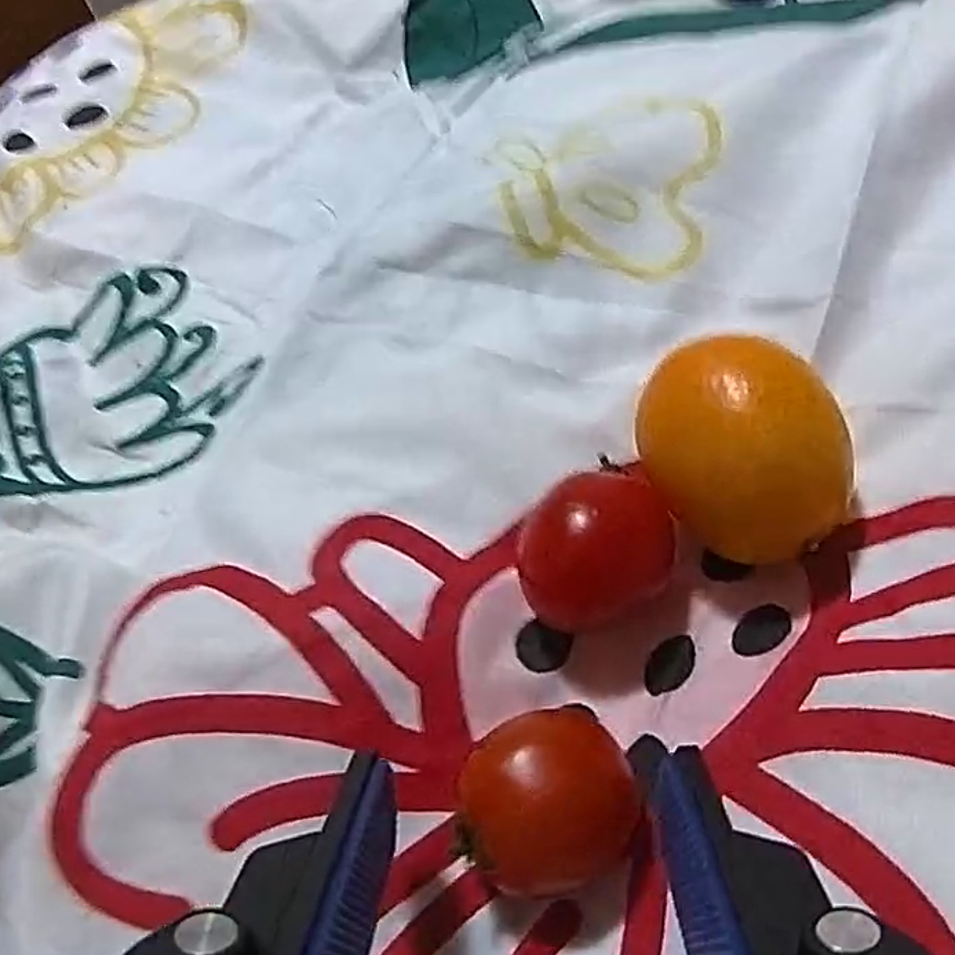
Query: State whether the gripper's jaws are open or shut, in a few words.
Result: They are open.
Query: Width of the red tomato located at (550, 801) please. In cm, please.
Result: Around 2.6 cm across.
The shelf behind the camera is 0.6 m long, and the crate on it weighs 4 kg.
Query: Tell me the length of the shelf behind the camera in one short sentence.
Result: The shelf is 0.6 m long.
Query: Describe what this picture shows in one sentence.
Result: A gripper with blue-lined jaws reaches toward two red tomatoes and an orange-yellow fruit lying on a white cloth printed with red, green and yellow designs.
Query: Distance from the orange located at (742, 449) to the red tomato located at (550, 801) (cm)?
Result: About 6.7 cm apart.
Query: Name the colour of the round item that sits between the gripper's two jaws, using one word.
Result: Red
